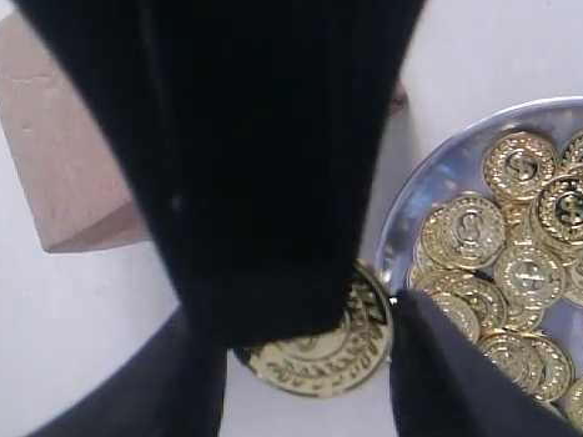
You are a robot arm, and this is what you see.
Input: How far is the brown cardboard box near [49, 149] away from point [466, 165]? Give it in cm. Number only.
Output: 22.2
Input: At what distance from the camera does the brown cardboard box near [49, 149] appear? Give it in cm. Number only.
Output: 33.3
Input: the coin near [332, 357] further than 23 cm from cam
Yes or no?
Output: No
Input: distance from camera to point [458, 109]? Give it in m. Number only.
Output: 0.328
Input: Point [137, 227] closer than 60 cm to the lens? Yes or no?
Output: Yes
